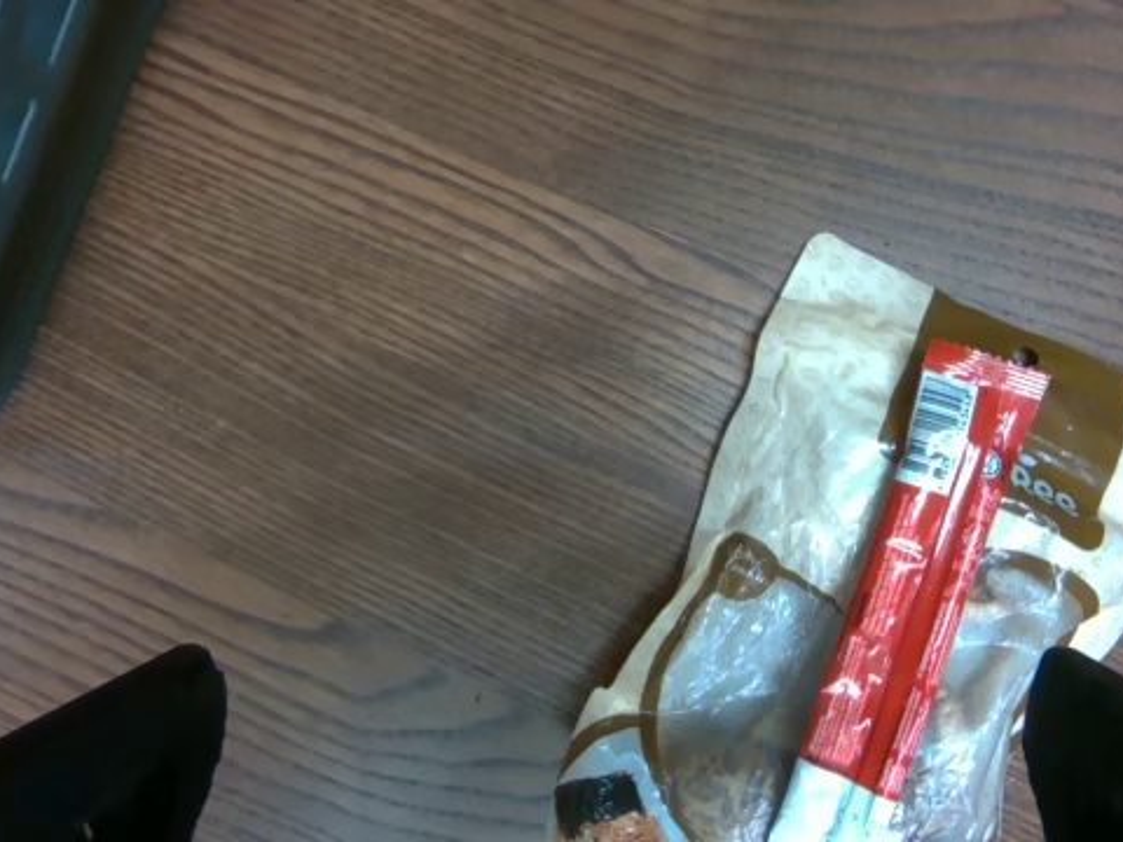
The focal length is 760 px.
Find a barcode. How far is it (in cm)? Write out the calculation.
Position in the image: (948, 396)
Edge pixels: (924, 487), (951, 380)
Span in the image = sqrt((951 - 924)^2 + (487 - 380)^2) = 110 px
True span: about 3.1 cm
Depth = focal length * true span / span in the image = 760 * 3.1 / 110 = 21.4 cm
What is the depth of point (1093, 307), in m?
0.246
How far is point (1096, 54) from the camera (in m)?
0.248
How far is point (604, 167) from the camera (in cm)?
25.6
